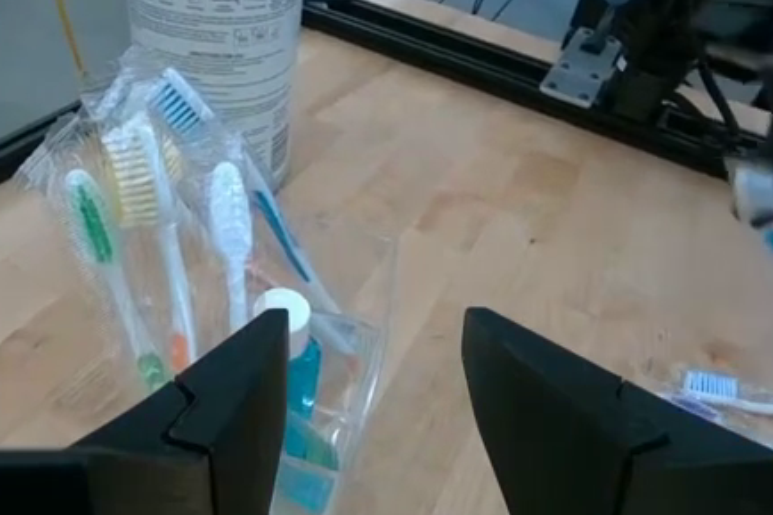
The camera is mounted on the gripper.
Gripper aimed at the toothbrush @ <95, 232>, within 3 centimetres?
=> No.
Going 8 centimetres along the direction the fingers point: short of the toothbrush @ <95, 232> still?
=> No.
